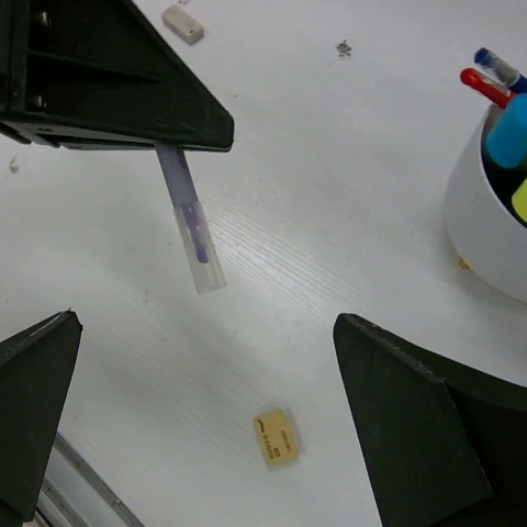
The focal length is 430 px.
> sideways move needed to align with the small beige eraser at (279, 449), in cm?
5.1 centimeters right
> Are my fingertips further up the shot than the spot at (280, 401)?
yes
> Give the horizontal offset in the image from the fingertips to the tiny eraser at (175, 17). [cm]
3.5 centimeters left
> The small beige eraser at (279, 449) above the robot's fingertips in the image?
no
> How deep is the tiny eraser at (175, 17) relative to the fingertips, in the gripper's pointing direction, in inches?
17.0 inches
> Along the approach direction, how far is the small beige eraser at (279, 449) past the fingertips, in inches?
0.5 inches
